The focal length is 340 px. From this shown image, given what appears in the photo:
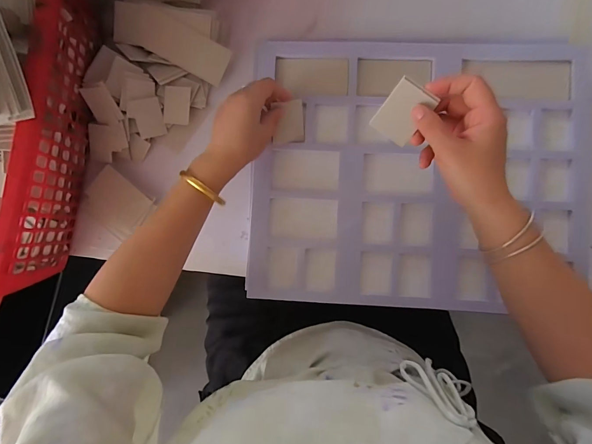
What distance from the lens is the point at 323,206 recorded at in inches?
17.77

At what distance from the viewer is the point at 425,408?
0.802 feet

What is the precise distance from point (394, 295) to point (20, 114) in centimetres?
47.1

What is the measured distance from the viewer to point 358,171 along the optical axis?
0.45 metres

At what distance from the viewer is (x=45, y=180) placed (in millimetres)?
402

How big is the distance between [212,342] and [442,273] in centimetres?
36.6

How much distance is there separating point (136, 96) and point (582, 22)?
62.4cm

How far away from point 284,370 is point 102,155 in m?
0.39

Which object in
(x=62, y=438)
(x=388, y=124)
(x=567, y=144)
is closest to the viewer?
(x=62, y=438)

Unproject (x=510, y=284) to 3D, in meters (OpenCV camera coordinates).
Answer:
(0.204, 0.060, 0.331)

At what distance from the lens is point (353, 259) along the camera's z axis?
44.6cm

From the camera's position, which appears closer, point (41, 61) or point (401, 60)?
point (41, 61)

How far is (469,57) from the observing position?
0.45 m

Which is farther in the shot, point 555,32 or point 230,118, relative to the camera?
point 555,32

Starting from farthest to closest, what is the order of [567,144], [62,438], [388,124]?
[567,144] → [388,124] → [62,438]

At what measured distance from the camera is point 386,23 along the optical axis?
0.49 metres

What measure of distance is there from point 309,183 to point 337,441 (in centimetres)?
30.2

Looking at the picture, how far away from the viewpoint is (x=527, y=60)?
450 millimetres

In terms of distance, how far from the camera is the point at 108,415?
23.6 cm

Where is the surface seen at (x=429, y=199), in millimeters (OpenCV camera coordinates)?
(171, -29, 438)

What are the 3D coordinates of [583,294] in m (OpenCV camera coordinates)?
(0.241, 0.061, 0.293)

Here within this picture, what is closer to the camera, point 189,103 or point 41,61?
point 41,61
